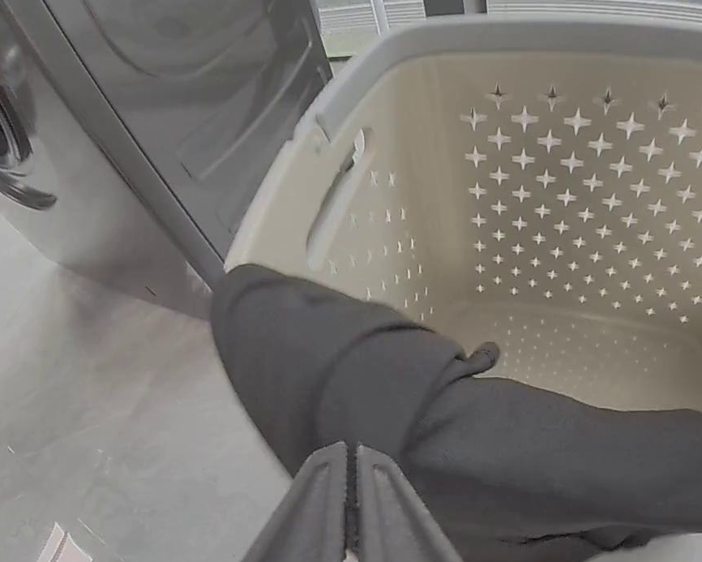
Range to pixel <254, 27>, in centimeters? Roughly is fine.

42

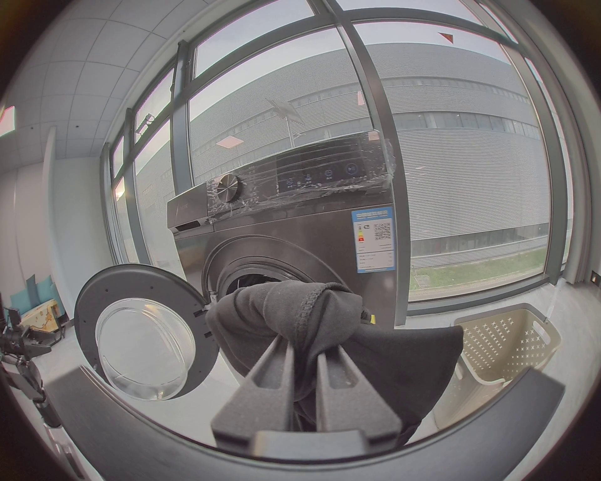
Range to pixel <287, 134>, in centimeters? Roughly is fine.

91

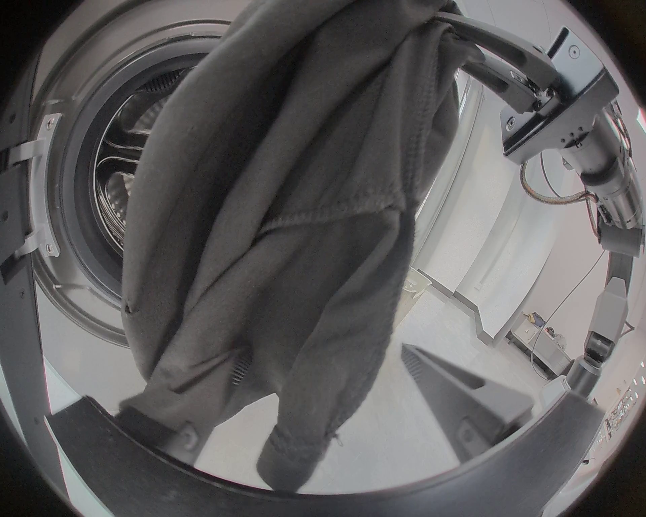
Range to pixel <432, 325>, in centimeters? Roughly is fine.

111

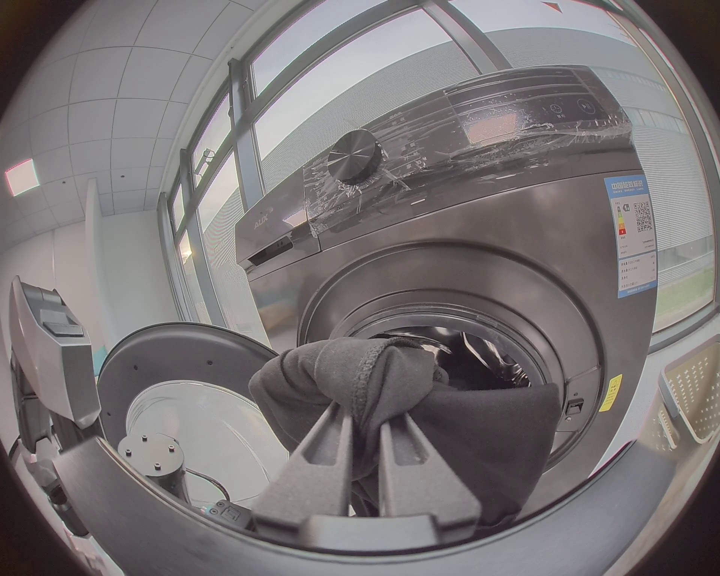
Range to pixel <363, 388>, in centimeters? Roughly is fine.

6

